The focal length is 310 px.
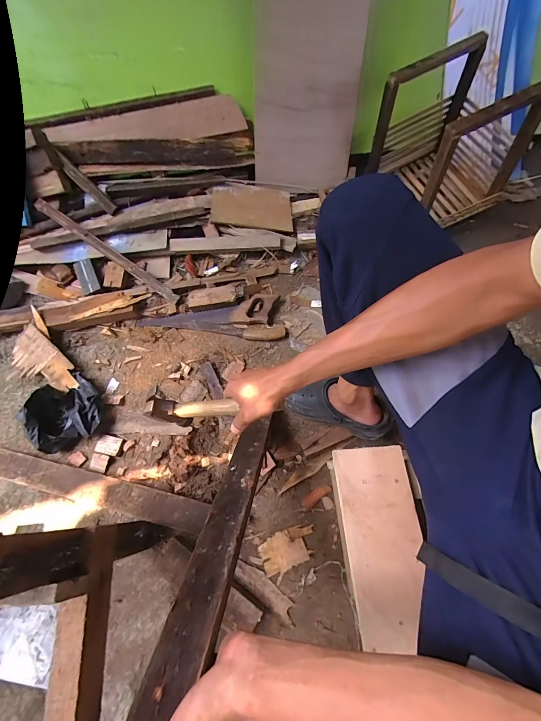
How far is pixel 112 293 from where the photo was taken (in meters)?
0.886

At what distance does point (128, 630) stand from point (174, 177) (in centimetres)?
116.4

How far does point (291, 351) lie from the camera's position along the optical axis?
86.8 centimetres

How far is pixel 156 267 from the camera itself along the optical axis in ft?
3.200

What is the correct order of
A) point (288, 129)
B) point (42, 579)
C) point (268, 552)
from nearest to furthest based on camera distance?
point (42, 579)
point (268, 552)
point (288, 129)

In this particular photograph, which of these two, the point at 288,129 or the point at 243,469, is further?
the point at 288,129

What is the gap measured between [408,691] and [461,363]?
0.309m

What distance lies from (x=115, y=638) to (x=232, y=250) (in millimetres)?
960

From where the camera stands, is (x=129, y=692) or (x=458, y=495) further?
(x=129, y=692)

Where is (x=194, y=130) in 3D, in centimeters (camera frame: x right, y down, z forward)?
(-23.8, -72.1, 96.0)

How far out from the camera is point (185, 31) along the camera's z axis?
2.861 feet

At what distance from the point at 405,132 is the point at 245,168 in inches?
21.15

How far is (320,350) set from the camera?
362 millimetres

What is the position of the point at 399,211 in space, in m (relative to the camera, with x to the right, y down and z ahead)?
(0.142, -0.164, 0.337)

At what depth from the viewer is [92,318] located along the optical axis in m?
0.884

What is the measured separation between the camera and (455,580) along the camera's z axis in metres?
0.344

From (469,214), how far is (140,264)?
1.059 metres

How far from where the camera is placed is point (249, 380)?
0.414 m

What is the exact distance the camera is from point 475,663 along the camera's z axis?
292 mm

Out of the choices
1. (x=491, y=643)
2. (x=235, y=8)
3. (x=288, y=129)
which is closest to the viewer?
(x=491, y=643)

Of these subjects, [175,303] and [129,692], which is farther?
[175,303]

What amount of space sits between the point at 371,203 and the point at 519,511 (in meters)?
0.360

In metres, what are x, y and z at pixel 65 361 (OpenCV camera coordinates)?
(-0.536, 0.001, 0.811)
